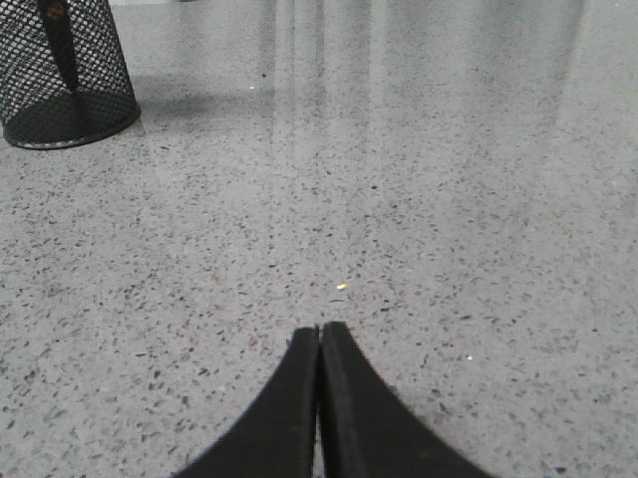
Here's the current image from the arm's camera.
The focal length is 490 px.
* **point (7, 210) distance to camera (cm):** 23.9
* **line length point (253, 377) to point (595, 306) (cm):** 12.2
* **point (380, 416) observed depth (cm):** 7.5
* **viewer distance to point (320, 241) (cm):** 21.1
